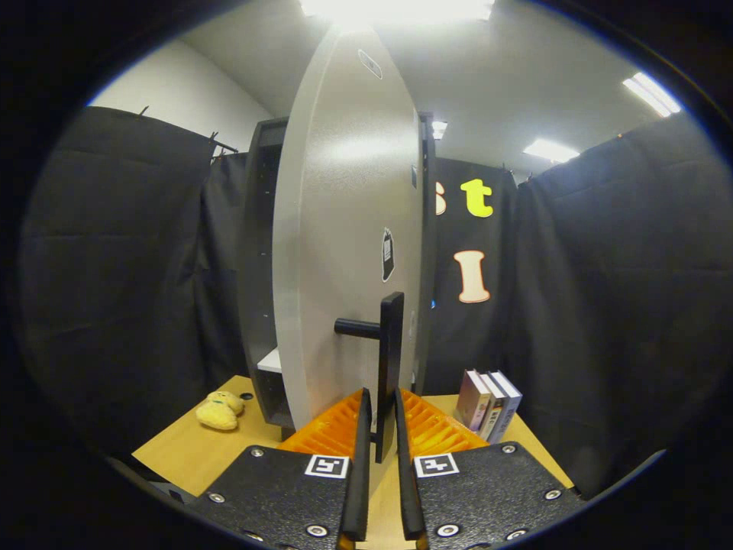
which of the small yellow plush toy at pixel x=220, y=410 and the spot at pixel x=480, y=276 does the camera see from farther away
The spot at pixel x=480, y=276
Tell me how far it is between the small yellow plush toy at pixel x=220, y=410 and the spot at pixel x=600, y=274. (Unit: inches)
58.6 inches
The spot at pixel x=461, y=441 and the spot at pixel x=264, y=228: which of them is farther from the lens?
The spot at pixel x=264, y=228
distance camera the spot at pixel x=600, y=274
(Unit: inches)
27.0 inches
